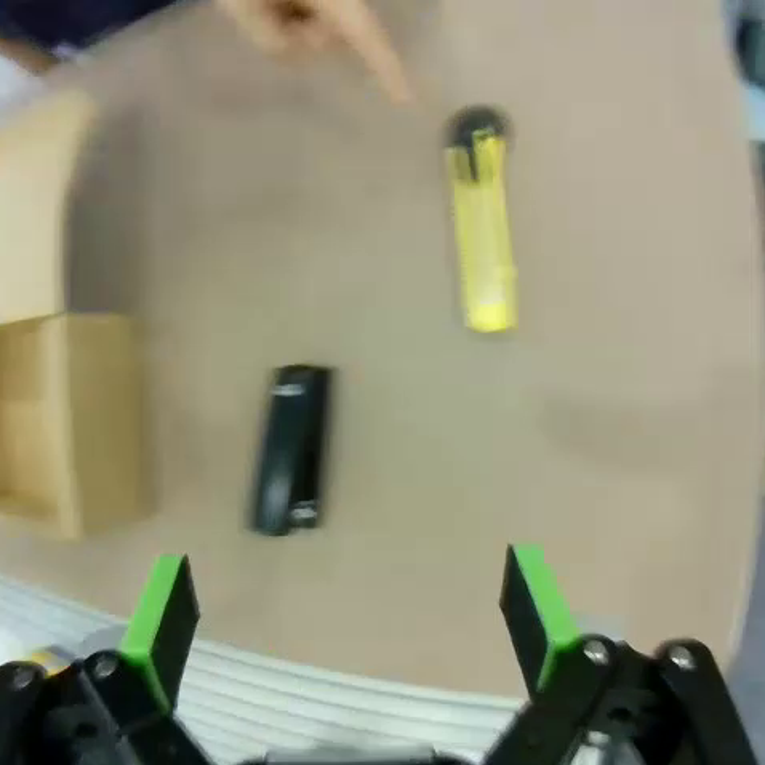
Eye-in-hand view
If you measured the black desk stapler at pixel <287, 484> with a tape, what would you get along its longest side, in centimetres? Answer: 11.5 cm
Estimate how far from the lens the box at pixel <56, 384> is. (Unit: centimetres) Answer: 41.3 cm
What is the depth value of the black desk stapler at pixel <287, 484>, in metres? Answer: 0.379 m
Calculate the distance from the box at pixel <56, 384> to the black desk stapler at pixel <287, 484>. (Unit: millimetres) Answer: 199 mm
